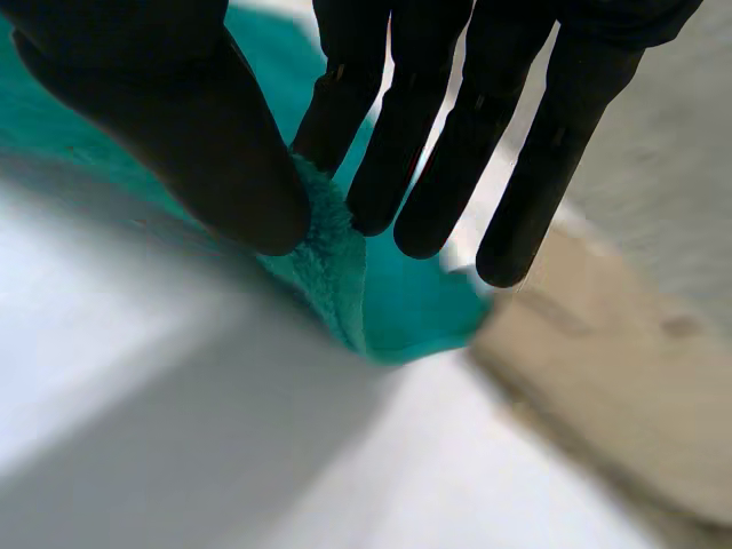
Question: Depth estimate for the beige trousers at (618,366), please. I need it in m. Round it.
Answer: 0.25

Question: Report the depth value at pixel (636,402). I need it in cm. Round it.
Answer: 25

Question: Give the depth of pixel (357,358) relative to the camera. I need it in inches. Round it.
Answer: 9

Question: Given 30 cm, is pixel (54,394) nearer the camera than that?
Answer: yes

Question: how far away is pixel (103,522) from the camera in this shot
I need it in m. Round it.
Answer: 0.14

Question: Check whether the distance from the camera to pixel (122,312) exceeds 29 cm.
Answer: no

